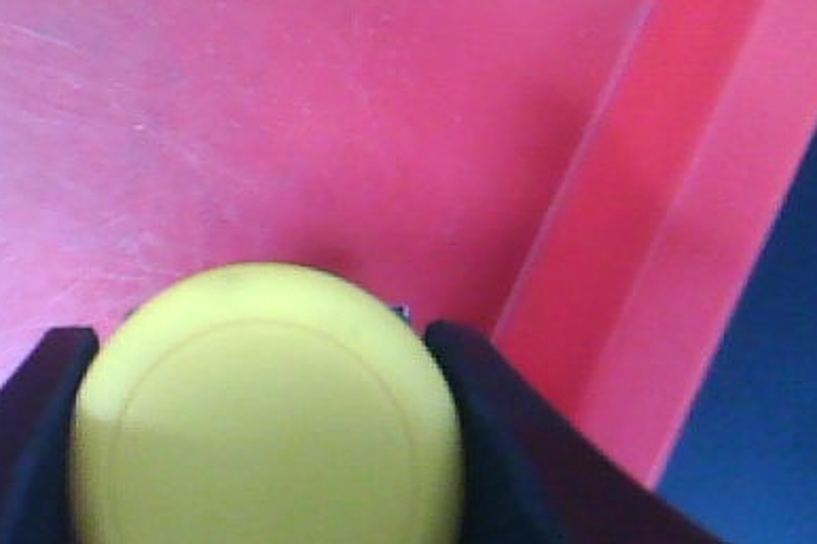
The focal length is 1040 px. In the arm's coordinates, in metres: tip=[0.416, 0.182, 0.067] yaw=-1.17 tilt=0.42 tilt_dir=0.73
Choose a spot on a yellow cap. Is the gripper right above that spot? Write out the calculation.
Yellow cap: pixel (267, 458)
Spot straight below the gripper: (257, 405)
Error right in the image ≈ 0.003 m
Error up in the image ≈ 0.000 m
Image right, in the arm's axes = (cos(yaw), sin(yaw)) = (cos(-1.17), sin(-1.17)) = (0.390, -0.921)
Image up, in the arm's axes = (-sin(yaw), cos(yaw)) = (0.921, 0.390)
Move = error right · image right + error up · image up = 0.003 · (0.390, -0.921) + 0.000 · (0.921, 0.390) = (0.001, -0.003) m
New position = tip + move = (0.416, 0.182) + (0.001, -0.003) = (0.417, 0.179) m
Length of the move = √(0.001² + (-0.003)²) = 0.003 m
Lined up (within 0.02 m)? 0.003 < 0.02, so yes
